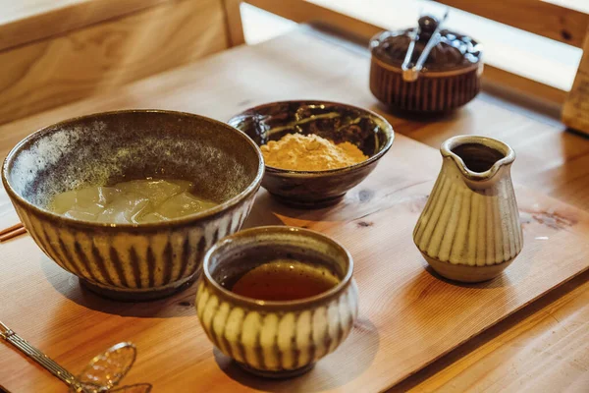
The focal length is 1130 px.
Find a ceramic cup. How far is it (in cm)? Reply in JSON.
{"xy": [276, 320], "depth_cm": 59.8}
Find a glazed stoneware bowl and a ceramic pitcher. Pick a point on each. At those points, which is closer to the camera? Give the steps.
Glazed stoneware bowl: at (323, 127), depth ≈ 85.6 cm
Ceramic pitcher: at (471, 211), depth ≈ 69.6 cm
Compare the depths: 69.6 < 85.6
Closer: ceramic pitcher
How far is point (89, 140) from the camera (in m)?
0.751
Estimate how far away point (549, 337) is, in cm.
68.6
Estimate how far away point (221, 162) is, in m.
0.746
